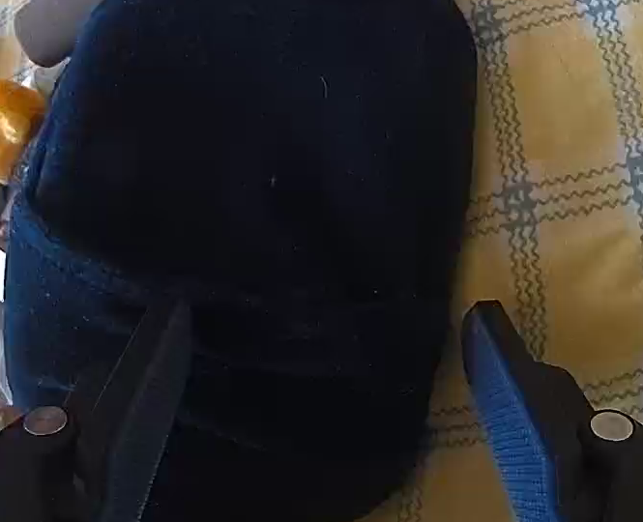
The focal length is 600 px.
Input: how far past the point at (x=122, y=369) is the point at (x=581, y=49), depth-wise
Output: Approximately 3 cm
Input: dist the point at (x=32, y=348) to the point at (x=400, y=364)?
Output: Approximately 9 cm
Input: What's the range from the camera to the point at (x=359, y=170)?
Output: Approximately 13 cm
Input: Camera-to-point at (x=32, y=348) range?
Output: Approximately 14 cm
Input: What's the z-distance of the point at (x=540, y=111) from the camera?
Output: Approximately 13 cm
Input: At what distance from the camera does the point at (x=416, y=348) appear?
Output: Approximately 13 cm
